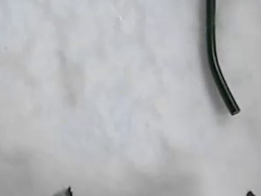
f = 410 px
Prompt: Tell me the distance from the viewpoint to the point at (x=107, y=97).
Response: 13.8 centimetres

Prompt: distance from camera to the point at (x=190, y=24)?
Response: 13.6 centimetres

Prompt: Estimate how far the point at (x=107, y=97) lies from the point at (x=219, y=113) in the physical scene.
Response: 3.6 centimetres

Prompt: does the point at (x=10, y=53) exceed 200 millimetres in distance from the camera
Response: No

